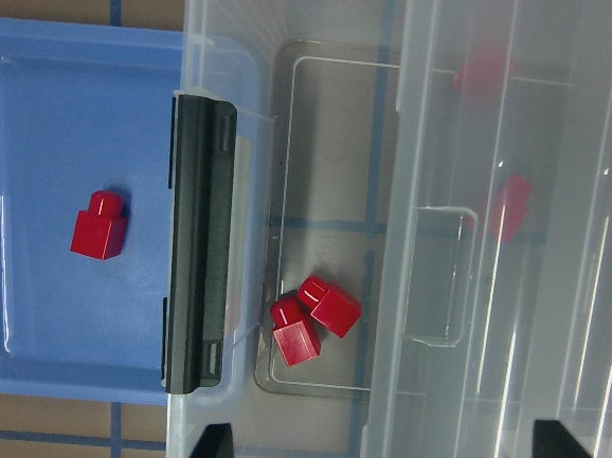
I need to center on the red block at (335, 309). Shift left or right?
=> left
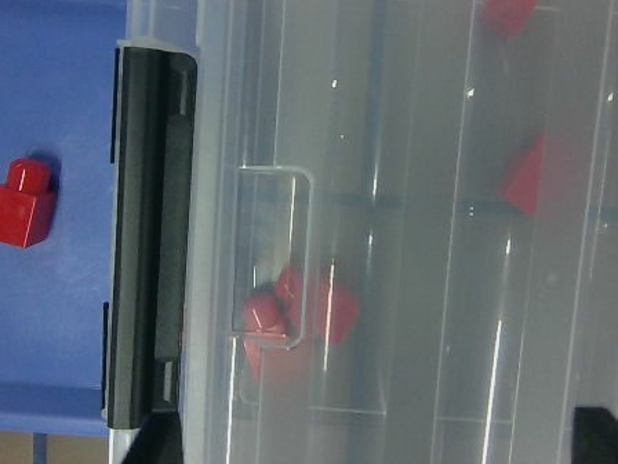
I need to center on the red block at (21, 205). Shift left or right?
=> left
